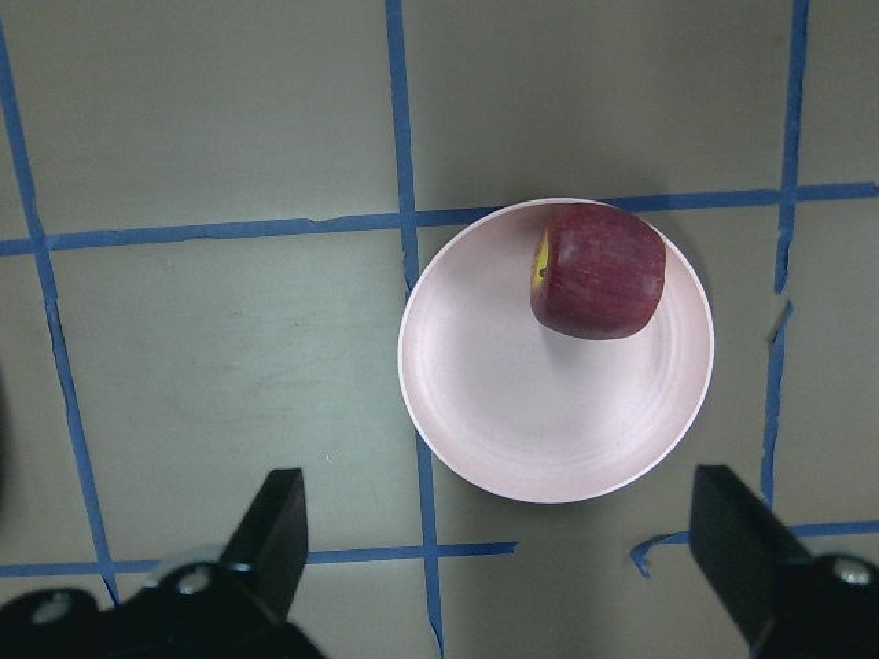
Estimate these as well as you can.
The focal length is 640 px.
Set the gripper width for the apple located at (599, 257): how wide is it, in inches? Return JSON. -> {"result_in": 2.8}
